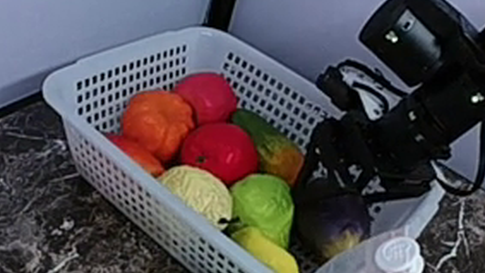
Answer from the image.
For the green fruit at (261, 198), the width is 6 centimetres.
